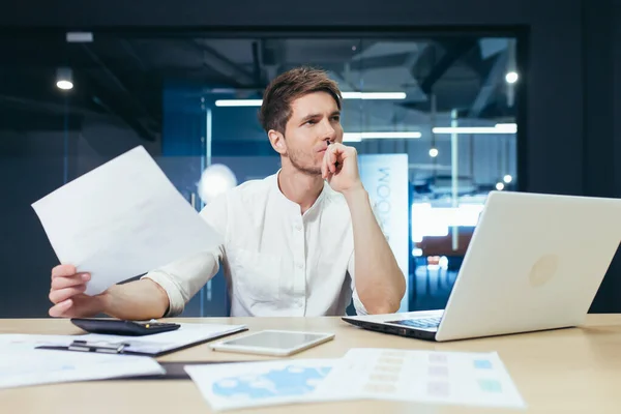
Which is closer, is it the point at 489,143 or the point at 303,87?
the point at 303,87

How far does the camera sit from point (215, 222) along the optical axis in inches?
76.1

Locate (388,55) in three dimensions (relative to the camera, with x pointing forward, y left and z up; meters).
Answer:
(3.88, -0.50, 0.97)

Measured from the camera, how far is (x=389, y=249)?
170cm

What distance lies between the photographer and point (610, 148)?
3.40 metres

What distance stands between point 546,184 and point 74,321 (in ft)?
10.3

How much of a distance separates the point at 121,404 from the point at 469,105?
3.54 metres

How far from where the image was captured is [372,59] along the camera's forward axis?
12.8ft

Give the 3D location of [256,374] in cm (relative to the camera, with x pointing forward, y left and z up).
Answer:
(77, 7, -21)

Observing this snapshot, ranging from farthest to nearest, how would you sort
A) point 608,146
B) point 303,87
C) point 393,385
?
1. point 608,146
2. point 303,87
3. point 393,385

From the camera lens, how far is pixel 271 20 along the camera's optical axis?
368 cm

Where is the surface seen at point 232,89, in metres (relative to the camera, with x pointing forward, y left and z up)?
(3.91, 0.50, 0.75)

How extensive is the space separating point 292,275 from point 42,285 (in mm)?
2623

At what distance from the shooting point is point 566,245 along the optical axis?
1.08 meters

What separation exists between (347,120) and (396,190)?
21.7 inches

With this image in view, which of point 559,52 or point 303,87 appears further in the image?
point 559,52

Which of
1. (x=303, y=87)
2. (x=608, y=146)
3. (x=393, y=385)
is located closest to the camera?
(x=393, y=385)

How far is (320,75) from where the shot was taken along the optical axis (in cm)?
209

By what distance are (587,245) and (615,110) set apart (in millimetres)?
2576

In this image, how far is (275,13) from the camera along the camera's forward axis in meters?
3.69

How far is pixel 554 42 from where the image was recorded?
145 inches

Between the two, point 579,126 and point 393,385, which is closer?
point 393,385

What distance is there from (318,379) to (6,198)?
373 cm
